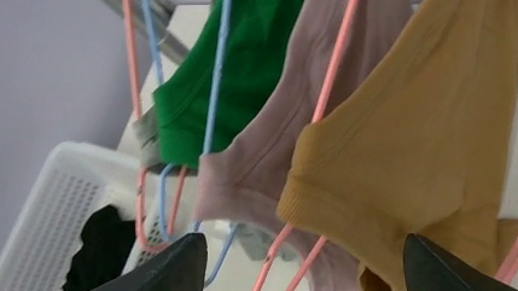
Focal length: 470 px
Q: Distance between end-effector fingertips and the mauve garment located at (x=240, y=179)?
[A] 56 millimetres
[B] 112 millimetres
[C] 158 millimetres
[D] 79 millimetres
A: C
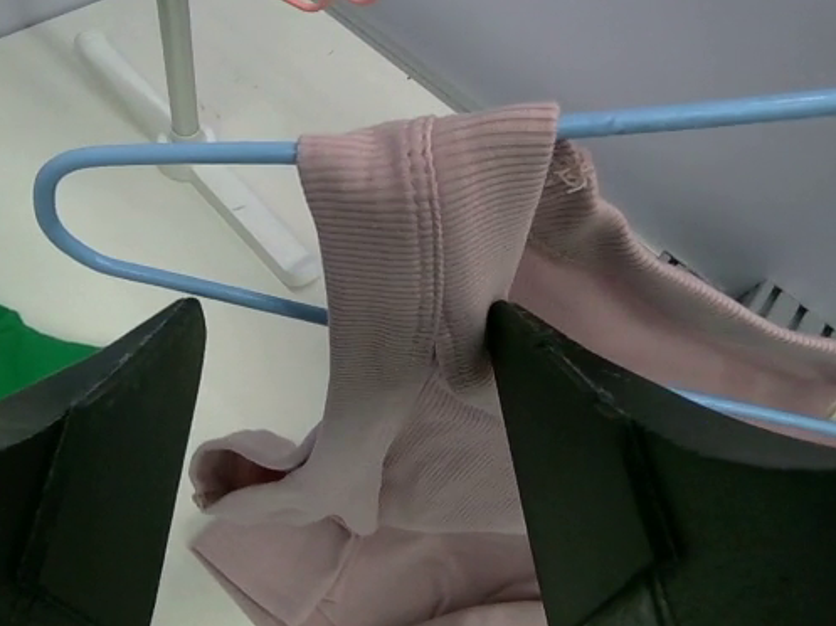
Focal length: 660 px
Q: Distance between end-effector fingertips and the mauve garment located at (x=465, y=199)?
[A] 30 millimetres
[B] 47 millimetres
A: B
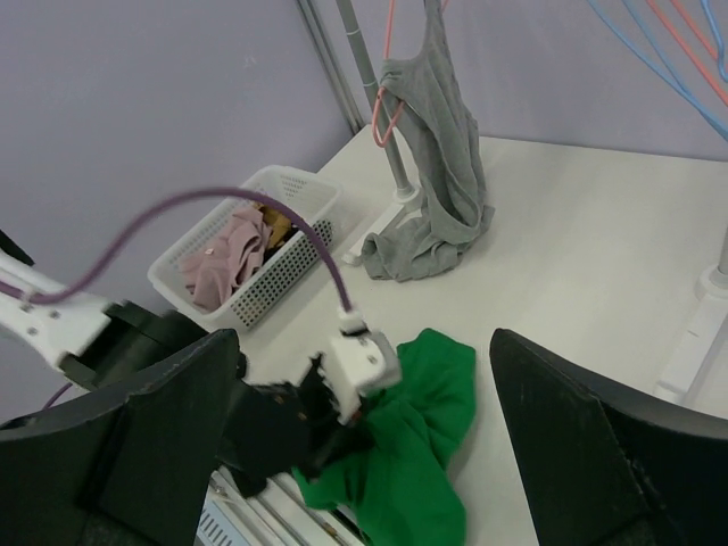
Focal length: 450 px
Q: Distance between end-effector fingertips and the green garment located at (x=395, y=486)?
[A] 612 millimetres
[B] 387 millimetres
A: B
